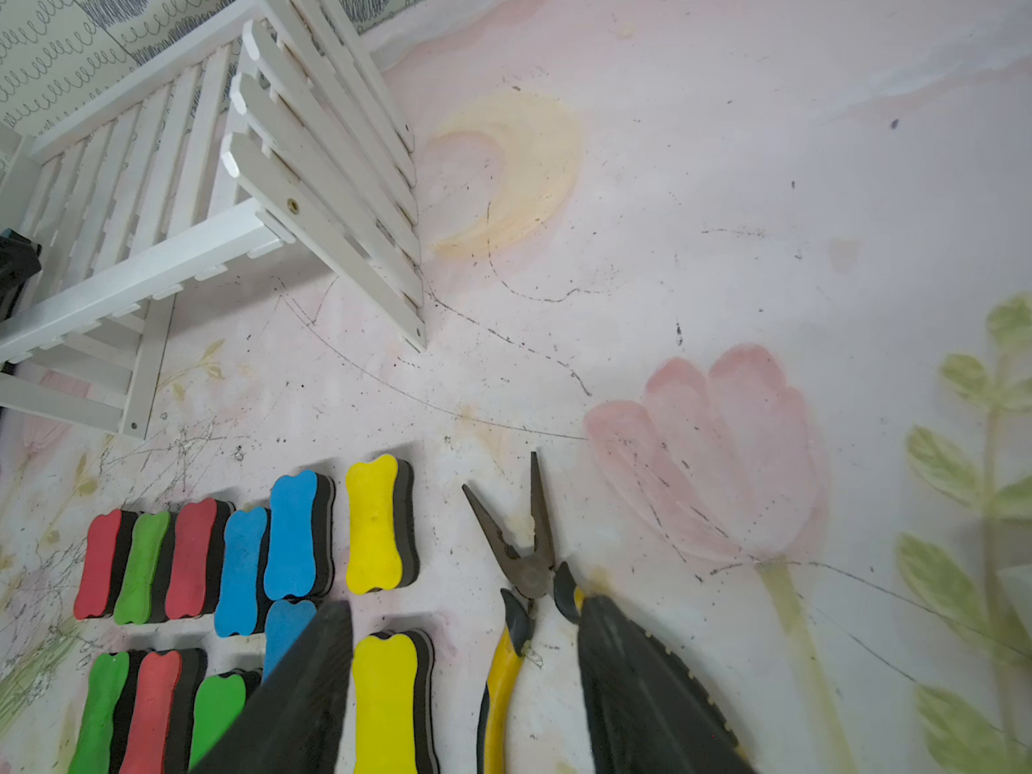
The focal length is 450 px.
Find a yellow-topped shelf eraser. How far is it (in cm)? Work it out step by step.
Location: (380, 483)
Opposite edges: (350, 525), (413, 521)
Size in pixels = √((413 - 350)² + (525 - 521)²) = 63 px
Actual size ≈ 3.7 cm
Distance from the camera = focal length × actual size / size in pixels = 450 × 3.7 / 63 = 26.4 cm
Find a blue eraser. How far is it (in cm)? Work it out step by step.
Location: (296, 573)
Opposite edges: (269, 535), (330, 535)
Size in pixels = 330 - 269 = 61 px
Actual size ≈ 4.0 cm
Distance from the camera = focal length × actual size / size in pixels = 450 × 4.0 / 61 = 29.5 cm
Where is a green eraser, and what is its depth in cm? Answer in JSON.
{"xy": [146, 579], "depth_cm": 31.6}
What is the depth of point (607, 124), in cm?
32.3
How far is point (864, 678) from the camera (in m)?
0.174
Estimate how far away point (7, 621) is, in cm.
38.9
